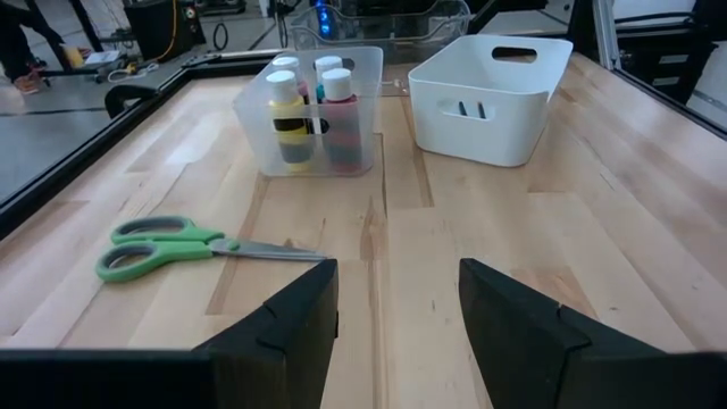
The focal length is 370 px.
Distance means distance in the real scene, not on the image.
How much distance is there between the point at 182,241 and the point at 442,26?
0.541 metres

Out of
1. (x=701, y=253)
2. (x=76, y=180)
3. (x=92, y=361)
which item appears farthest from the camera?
(x=76, y=180)

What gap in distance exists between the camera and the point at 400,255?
0.290m

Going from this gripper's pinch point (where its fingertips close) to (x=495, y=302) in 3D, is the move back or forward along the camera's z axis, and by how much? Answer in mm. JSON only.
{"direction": "back", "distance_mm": 27}

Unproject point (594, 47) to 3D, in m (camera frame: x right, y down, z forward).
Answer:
(0.393, -0.277, 0.627)

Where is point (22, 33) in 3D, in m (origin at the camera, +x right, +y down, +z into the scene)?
(-3.140, -1.588, 3.328)

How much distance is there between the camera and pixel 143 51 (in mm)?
3801

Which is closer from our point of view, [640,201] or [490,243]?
[490,243]

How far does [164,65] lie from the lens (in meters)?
3.790

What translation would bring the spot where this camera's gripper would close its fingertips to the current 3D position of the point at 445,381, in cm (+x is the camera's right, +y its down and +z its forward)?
(3.5, 7.9, 9.9)

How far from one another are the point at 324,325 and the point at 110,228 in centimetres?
35.0

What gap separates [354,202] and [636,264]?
0.746 ft

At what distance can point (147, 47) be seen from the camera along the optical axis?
3.786 meters

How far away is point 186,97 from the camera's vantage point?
62.6cm

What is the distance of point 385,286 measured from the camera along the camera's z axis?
0.266m

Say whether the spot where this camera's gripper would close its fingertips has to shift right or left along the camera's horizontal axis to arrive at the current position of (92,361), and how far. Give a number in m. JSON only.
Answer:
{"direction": "left", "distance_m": 0.036}

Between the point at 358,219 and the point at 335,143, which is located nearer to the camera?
the point at 358,219

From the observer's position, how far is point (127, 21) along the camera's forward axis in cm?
390.0

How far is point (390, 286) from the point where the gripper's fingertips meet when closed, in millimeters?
161

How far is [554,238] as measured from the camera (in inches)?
11.46

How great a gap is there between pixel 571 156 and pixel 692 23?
0.527m

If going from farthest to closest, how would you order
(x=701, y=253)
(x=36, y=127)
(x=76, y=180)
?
(x=36, y=127)
(x=76, y=180)
(x=701, y=253)

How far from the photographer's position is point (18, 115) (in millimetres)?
3046

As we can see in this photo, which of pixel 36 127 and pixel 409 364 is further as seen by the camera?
pixel 36 127

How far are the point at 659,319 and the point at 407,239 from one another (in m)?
0.174

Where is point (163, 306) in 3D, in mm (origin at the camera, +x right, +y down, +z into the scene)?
(-149, 72, 267)
